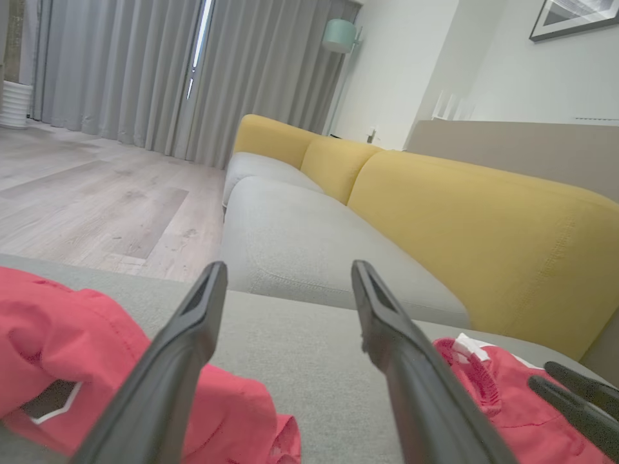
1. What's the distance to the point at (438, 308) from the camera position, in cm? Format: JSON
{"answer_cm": 71.3}
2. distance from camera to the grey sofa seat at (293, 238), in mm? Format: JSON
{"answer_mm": 757}
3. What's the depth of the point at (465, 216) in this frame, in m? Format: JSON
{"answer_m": 0.930}
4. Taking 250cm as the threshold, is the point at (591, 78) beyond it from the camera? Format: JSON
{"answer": false}
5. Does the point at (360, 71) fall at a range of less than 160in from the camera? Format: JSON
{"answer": true}
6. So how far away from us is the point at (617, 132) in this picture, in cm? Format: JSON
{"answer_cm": 91.4}
